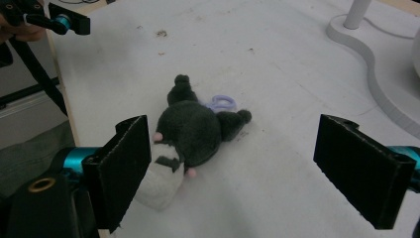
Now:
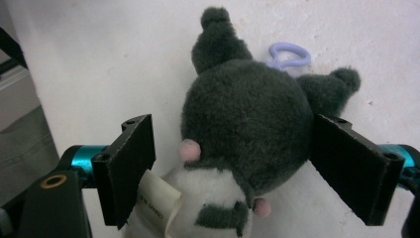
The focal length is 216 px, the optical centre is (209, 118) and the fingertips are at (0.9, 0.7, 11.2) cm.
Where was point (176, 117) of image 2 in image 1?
[155, 124]
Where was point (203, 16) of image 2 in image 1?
[176, 78]
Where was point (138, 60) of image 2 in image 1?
[138, 98]
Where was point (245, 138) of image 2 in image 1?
[181, 132]
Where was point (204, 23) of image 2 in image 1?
[175, 81]
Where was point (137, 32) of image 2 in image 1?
[140, 81]
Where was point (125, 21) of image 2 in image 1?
[133, 74]
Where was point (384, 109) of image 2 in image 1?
[269, 133]
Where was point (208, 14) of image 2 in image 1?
[178, 77]
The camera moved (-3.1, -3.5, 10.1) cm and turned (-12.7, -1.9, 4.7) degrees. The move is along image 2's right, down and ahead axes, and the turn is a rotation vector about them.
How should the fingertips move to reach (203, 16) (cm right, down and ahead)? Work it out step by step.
In image 1: (176, 78)
Lens distortion: small
Without the rotation = (176, 78) rotated by (12.7, 1.9, -4.7) degrees = (176, 29)
Parallax in x = 176 - 203 = -27 px
Pixels from centre = 176 - 209 = -33 px
Depth = (focal length * move right - pixels from centre * move ahead) / parallax = (216 * (-3.1) - (-33) * 10.1) / (-27) = (-669.6 - (-333.3)) / (-27) = -336.3 / (-27) = 12.5 cm
Right of the camera = (x - centre x) * depth / focal length = (203 - 209) * 12.5 / 216 = -0.3 cm
Down from the camera = (y - centre y) * depth / focal length = (16 - 118) * 12.5 / 216 = -5.9 cm
Offset = (right, down, depth) - fingertips = (-0.3, -5.9, 12.5) - (0.9, 0.7, 11.2) = (-1.2, -6.6, 1.3) cm
If I closed now, would that point be between the fingertips? no
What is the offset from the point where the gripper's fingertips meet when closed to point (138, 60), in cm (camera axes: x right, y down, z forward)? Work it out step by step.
In image 1: (138, 98)
Lens distortion: small
Without the rotation = (138, 98) rotated by (12.7, 1.9, -4.7) degrees = (140, 54)
Parallax in y = 54 - 60 = -6 px, too small to triangulate
Estimated depth ≈ 17.0 cm
Right of the camera = (x - centre x) * depth / focal length = (138 - 209) * 17.0 / 216 = -5.6 cm
Down from the camera = (y - centre y) * depth / focal length = (60 - 118) * 17.0 / 216 = -4.6 cm
Offset = (right, down, depth) - fingertips = (-5.6, -4.6, 17.0) - (0.9, 0.7, 11.2) = (-6.5, -5.3, 5.8) cm
If I closed now, would that point be between the fingertips? no
